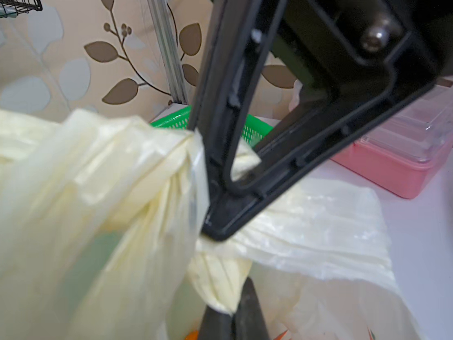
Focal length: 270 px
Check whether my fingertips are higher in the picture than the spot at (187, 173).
No.

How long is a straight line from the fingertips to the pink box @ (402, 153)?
The pink box @ (402, 153) is 396 millimetres away.

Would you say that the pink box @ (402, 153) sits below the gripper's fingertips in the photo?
No.

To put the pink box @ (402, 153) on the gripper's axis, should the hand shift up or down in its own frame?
Move the gripper down.

